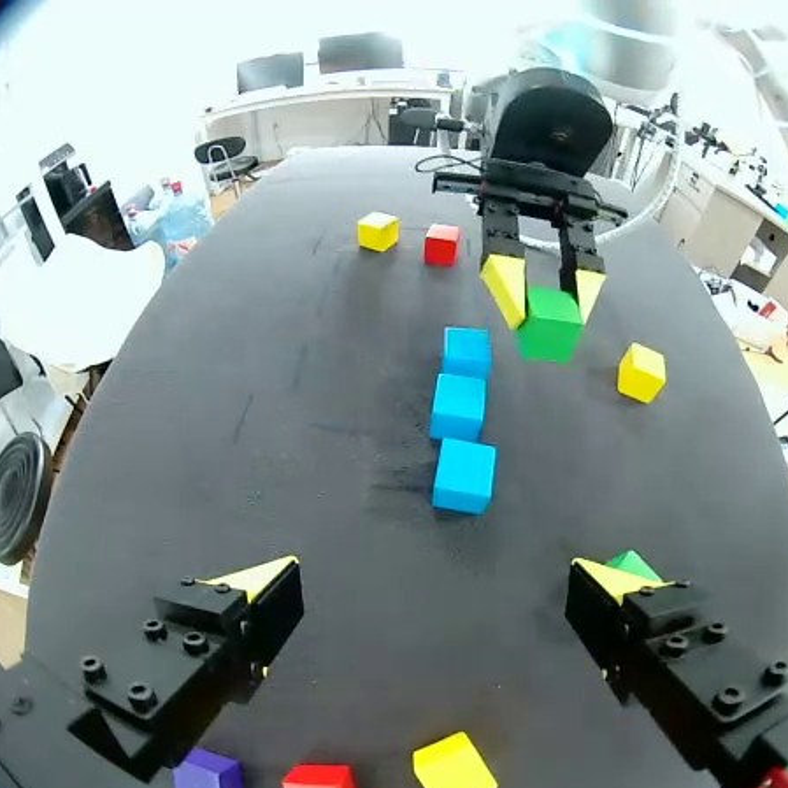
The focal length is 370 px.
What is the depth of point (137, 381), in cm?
24.6
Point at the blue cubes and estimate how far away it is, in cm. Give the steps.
Location: (458, 406)
Edge pixels: (432, 408), (485, 408)
Size in the image = 485 - 432 = 53 px
Physical size: about 3.1 cm
Depth = focal length * physical size / size in the image = 370 * 3.1 / 53 = 21.6 cm
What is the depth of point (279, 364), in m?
0.26
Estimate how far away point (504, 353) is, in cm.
28.1
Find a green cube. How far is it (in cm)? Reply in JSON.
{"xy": [551, 332], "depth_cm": 18.6}
